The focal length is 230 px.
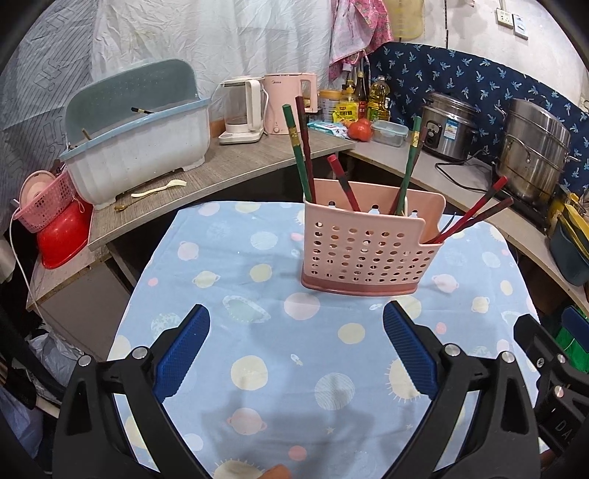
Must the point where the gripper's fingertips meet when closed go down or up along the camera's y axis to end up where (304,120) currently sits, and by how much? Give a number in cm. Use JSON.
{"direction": "up", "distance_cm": 16.9}

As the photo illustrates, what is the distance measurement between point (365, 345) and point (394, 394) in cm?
7.9

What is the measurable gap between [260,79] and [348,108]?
1.337ft

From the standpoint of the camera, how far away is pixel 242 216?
0.442 meters

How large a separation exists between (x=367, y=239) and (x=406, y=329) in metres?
0.172

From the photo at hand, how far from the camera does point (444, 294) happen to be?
30.1 cm

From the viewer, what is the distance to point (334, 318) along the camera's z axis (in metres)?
0.292

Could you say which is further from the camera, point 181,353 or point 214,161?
point 214,161

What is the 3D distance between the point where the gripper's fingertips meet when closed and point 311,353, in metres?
0.166

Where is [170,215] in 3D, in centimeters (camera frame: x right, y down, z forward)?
(-28.2, -5.5, 46.1)

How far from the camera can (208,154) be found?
0.624 meters

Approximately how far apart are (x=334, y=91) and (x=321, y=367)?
1.016 meters

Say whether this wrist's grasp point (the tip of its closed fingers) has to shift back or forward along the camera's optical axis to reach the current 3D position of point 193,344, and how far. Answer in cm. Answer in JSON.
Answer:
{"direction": "back", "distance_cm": 4.3}

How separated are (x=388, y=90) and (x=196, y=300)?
3.589 ft

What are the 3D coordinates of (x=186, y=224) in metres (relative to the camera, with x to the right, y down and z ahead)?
(-0.219, -0.031, 0.422)

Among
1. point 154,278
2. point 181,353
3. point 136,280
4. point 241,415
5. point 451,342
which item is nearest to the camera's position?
point 181,353

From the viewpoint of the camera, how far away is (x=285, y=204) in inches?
18.80

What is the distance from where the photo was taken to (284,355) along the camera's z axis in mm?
254

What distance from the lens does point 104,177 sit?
1.194 feet

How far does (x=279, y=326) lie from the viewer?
28.4 centimetres

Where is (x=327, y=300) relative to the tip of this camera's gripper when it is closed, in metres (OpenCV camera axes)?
(0.047, 0.052, 0.184)

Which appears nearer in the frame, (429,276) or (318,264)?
(318,264)

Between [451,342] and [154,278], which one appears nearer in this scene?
[451,342]

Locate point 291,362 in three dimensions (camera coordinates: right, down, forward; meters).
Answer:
(-0.004, 0.150, 0.248)

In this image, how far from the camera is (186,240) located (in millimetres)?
397

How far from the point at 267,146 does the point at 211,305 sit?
0.525m

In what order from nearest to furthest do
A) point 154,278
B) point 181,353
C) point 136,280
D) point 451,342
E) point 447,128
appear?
point 181,353 < point 451,342 < point 154,278 < point 136,280 < point 447,128
